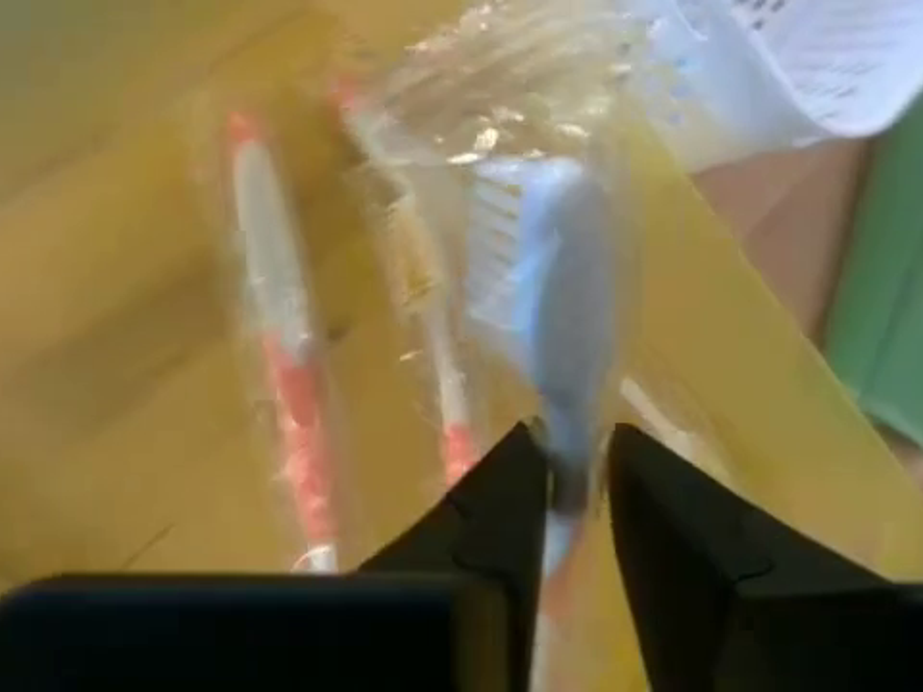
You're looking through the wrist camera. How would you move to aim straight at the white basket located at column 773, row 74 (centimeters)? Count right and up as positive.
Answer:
(+4.3, +6.6)
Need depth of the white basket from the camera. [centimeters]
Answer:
13.3
